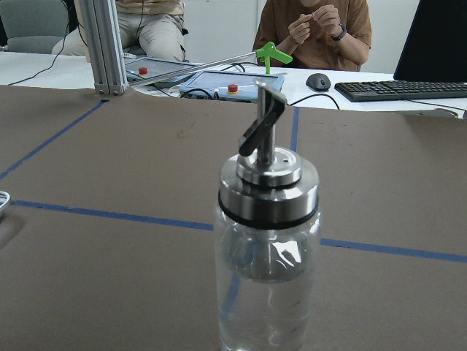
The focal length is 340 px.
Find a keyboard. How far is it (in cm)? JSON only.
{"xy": [409, 89], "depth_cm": 107.2}
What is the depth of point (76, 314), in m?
0.287
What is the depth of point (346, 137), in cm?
58.3
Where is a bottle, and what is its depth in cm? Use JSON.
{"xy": [266, 249], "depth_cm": 16.3}
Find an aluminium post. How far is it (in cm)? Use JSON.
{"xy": [106, 44], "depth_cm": 67.3}
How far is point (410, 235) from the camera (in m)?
0.378
